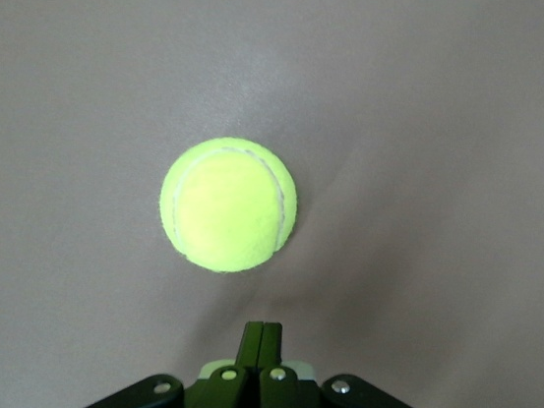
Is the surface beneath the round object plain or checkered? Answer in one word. Plain
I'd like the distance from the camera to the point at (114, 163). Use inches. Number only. 8.7
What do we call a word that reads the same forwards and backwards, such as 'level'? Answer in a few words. A palindrome
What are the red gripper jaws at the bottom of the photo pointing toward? The jaws are black, pointing toward the ball.
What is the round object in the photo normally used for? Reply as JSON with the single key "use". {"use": "playing tennis"}
